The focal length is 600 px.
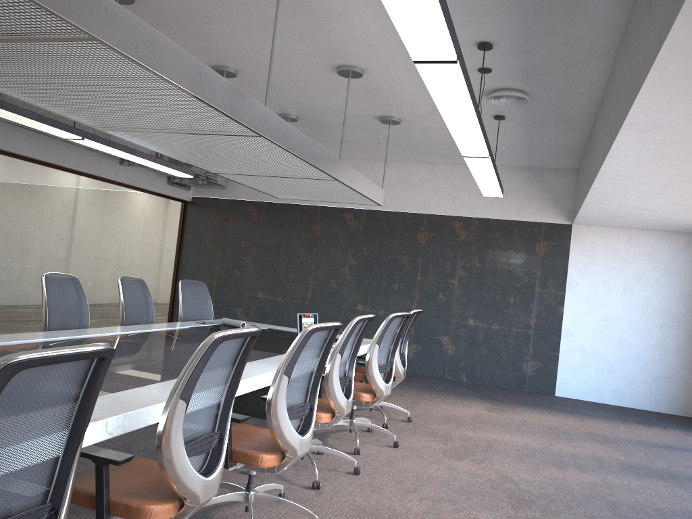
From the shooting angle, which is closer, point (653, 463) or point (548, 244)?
point (653, 463)

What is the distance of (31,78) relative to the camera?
3334 mm

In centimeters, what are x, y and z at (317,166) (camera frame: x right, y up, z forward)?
(-24, 79, 506)

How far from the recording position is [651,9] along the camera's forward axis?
9.89ft

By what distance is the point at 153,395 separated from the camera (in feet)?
9.30

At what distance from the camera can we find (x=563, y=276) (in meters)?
8.88

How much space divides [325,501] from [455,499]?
3.04ft

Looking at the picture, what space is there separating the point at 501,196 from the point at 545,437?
255cm

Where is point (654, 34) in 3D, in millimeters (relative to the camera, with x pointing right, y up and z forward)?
(1452, 1060, 2820)

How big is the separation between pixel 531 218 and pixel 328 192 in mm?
3848

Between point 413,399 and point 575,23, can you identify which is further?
point 413,399

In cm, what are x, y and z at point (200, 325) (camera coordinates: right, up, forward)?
(-148, -67, 608)

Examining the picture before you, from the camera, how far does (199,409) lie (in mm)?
2504

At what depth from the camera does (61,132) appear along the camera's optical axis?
5.60 m

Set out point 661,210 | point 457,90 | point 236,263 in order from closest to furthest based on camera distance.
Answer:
point 457,90, point 661,210, point 236,263

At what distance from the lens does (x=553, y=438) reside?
6.09 metres

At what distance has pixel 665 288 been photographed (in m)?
8.46

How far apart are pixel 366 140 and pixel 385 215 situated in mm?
1611

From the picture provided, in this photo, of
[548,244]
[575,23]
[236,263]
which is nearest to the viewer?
[575,23]

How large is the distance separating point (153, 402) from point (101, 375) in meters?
1.07

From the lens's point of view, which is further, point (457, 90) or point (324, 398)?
point (324, 398)

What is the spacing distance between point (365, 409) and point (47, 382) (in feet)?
16.9

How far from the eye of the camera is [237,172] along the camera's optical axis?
19.5 feet
